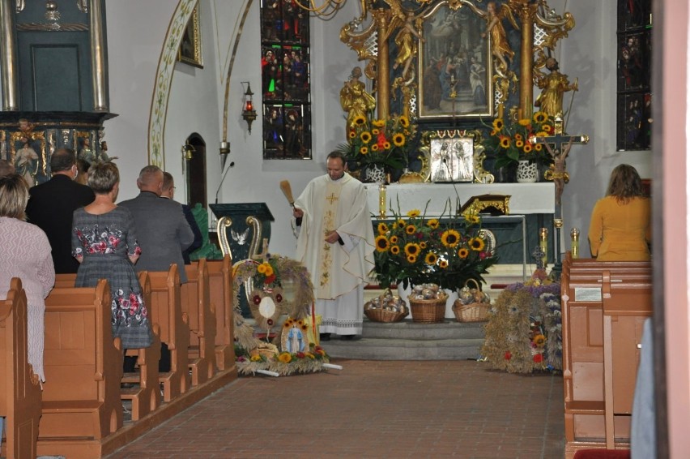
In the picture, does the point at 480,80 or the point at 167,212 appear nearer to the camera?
the point at 167,212

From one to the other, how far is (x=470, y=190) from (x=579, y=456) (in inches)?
509

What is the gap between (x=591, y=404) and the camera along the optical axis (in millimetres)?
5863

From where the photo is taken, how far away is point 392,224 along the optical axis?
36.9ft

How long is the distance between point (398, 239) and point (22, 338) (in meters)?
6.01

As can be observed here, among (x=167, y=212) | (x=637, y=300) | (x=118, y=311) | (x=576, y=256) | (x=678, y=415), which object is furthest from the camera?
(x=576, y=256)

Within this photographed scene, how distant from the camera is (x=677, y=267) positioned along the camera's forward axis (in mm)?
1179

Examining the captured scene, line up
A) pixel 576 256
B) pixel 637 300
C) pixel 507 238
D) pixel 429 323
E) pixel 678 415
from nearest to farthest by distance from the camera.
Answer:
pixel 678 415, pixel 637 300, pixel 429 323, pixel 576 256, pixel 507 238

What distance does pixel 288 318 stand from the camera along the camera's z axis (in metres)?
9.45

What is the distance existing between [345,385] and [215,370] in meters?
1.15

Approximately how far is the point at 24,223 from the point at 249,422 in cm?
243

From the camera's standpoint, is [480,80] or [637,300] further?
[480,80]

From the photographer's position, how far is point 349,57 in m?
18.3

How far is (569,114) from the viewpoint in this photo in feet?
57.4

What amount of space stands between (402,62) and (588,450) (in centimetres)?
1410

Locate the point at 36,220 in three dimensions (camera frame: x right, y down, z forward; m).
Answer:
(-2.16, -0.06, 6.96)

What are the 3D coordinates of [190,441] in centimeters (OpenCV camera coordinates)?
(-100, 138, 647)

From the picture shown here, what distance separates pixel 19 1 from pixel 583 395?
767cm

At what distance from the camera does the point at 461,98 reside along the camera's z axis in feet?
57.1

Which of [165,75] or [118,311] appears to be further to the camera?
[165,75]

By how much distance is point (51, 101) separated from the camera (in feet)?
35.8

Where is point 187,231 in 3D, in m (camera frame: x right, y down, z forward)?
(-1.26, 0.02, 7.96)

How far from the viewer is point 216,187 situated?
17.0 meters
